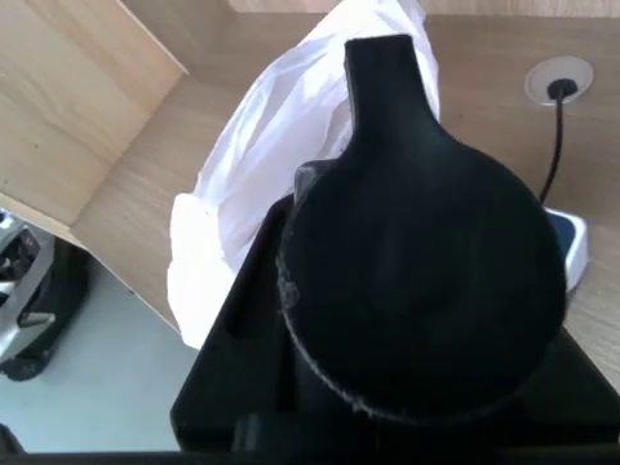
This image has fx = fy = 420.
1. Tell me the distance from the viewpoint to the scanner at (574, 246).
26.0 centimeters
2. I need the actual distance from the scanner at (574, 246) to the point at (93, 306), not the on-screen one.
188.1 centimeters
3. Let me know how far beyond the point at (523, 45) the point at (79, 415) sits along the viewing direction.
110.1 centimeters
4. Need depth of the point at (87, 393) from the camera.
156.9 centimeters
5. Which one is more in the foreground, the point at (93, 306) or the point at (85, 203)?
The point at (85, 203)
6. In the actual world, the point at (499, 110) is how far from the point at (63, 430)?
175.6 centimeters
